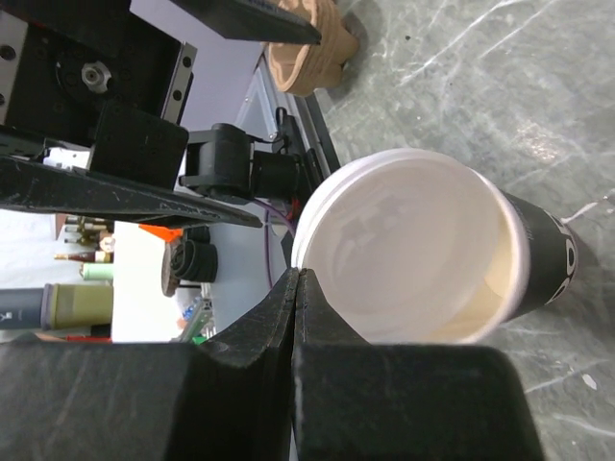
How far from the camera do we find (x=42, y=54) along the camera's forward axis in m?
0.17

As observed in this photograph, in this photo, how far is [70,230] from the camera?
2528mm

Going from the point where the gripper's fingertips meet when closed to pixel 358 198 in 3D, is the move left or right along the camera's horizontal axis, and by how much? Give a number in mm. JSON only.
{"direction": "right", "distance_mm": 21}

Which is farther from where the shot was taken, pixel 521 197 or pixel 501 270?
pixel 521 197

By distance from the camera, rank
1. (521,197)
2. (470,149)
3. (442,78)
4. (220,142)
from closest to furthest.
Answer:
1. (521,197)
2. (470,149)
3. (442,78)
4. (220,142)

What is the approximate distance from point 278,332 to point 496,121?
0.841ft

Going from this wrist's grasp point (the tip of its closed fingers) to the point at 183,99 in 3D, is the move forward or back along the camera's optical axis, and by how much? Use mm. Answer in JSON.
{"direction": "forward", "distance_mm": 74}

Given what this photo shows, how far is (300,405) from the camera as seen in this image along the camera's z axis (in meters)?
0.03

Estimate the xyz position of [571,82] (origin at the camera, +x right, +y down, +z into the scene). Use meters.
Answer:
(0.158, -0.090, 0.230)

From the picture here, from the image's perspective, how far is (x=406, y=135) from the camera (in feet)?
1.16

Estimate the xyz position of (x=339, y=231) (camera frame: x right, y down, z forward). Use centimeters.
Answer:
(0.9, 0.1, 14.3)

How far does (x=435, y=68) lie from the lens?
326mm

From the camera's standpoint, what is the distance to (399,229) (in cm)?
15.0

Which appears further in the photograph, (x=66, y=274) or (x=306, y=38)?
(x=66, y=274)

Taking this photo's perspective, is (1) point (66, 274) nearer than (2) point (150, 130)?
No

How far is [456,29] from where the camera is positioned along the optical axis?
30.8 centimetres

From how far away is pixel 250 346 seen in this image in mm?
74

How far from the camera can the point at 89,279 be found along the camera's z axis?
2.32m

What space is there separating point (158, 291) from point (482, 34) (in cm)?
239.9

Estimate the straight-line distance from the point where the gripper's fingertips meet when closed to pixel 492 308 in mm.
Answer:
81

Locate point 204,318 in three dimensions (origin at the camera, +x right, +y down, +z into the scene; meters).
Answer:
(-0.256, 0.209, 0.875)

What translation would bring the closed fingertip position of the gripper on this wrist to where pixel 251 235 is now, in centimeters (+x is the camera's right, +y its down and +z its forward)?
(-10.7, -0.5, 52.2)

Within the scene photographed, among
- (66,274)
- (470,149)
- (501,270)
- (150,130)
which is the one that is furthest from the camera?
(66,274)

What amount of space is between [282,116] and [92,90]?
0.38 m

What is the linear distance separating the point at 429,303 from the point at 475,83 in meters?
0.20

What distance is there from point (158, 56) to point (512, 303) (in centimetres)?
22.0

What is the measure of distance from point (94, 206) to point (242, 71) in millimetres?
604
